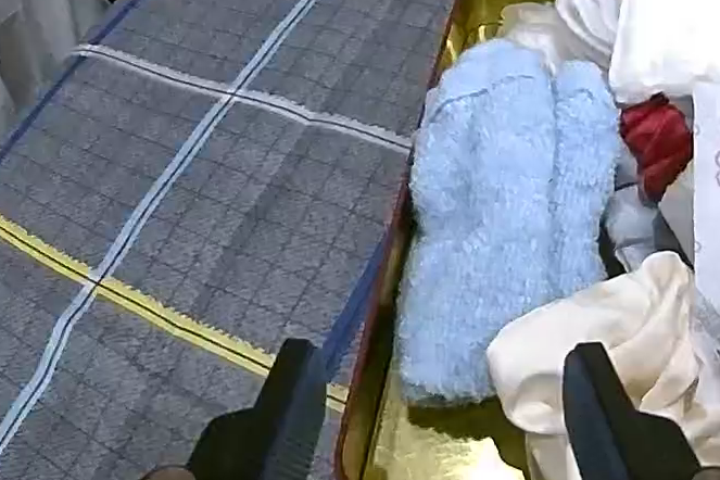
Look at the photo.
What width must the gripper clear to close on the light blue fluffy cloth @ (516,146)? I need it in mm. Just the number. 56
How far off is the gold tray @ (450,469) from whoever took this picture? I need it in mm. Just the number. 202
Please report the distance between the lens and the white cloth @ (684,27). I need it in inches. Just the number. 7.7
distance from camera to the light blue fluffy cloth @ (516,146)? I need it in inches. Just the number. 7.5
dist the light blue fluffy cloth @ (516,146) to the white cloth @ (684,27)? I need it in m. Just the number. 0.067
